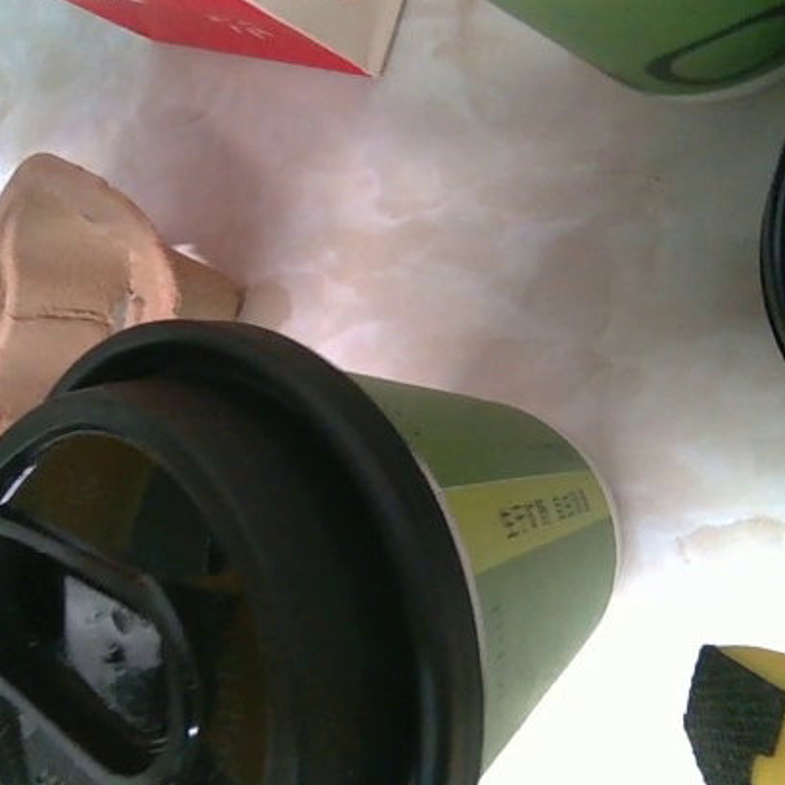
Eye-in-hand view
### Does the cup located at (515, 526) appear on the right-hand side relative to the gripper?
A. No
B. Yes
B

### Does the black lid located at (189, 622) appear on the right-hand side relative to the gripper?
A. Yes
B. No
B

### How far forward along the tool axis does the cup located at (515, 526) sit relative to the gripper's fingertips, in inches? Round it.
1 inch

